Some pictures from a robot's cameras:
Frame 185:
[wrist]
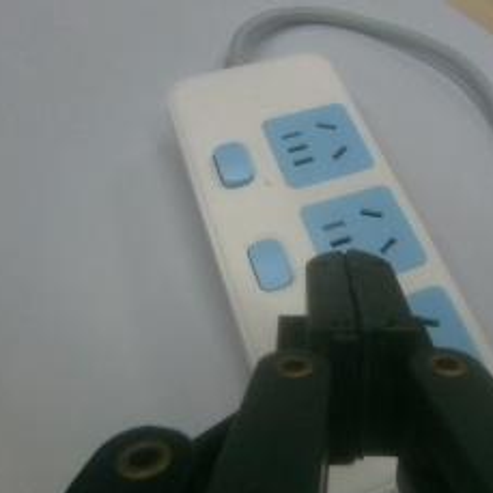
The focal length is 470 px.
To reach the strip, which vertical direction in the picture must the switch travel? Up.
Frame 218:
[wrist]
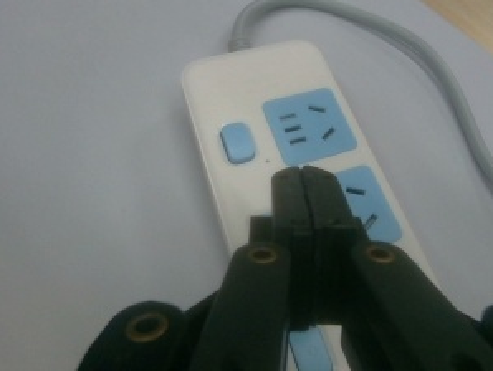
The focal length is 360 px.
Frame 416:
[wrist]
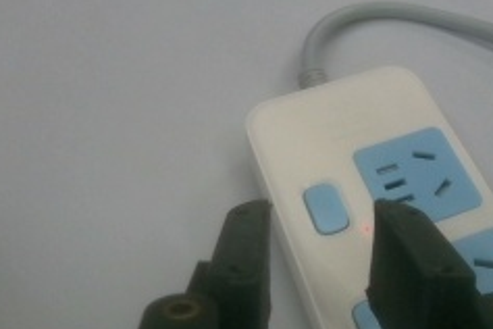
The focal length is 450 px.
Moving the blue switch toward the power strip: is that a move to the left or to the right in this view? Right.
